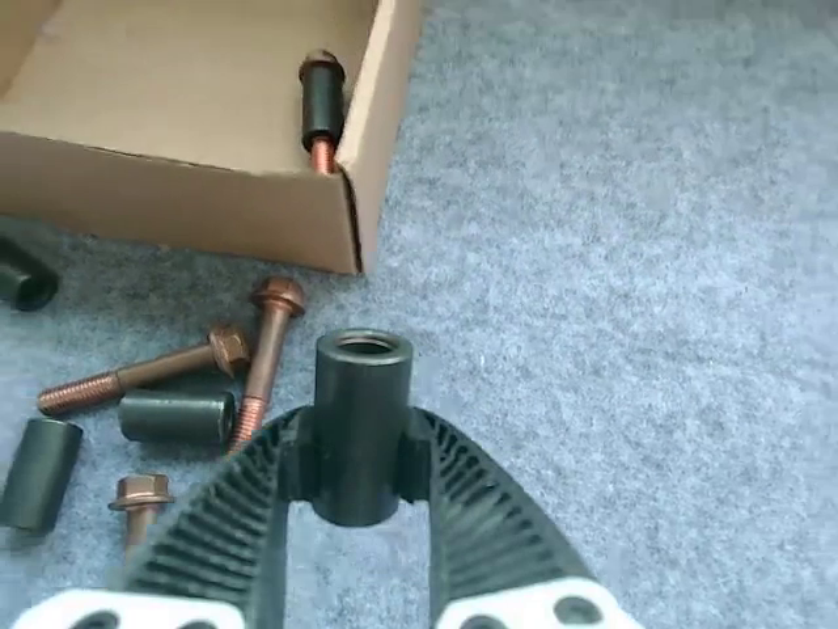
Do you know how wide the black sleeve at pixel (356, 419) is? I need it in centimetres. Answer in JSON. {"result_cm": 1.8}
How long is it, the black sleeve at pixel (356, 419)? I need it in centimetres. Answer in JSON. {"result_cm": 4.0}
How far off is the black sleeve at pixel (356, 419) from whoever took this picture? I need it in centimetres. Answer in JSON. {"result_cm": 11.2}
